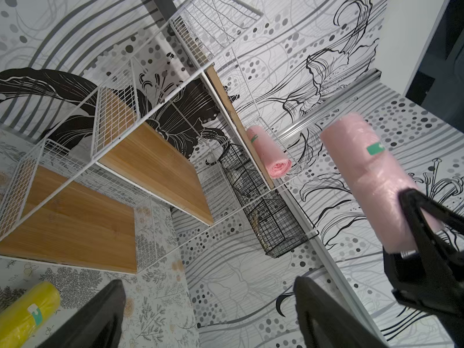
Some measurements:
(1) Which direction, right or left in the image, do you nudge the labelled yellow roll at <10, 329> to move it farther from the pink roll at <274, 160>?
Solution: Left.
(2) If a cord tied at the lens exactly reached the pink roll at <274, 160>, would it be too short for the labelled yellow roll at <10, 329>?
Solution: No.
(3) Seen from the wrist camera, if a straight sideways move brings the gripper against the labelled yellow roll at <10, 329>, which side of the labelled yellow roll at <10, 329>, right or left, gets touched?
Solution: Right.
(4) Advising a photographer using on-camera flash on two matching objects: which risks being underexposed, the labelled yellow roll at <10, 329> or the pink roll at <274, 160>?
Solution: The pink roll.
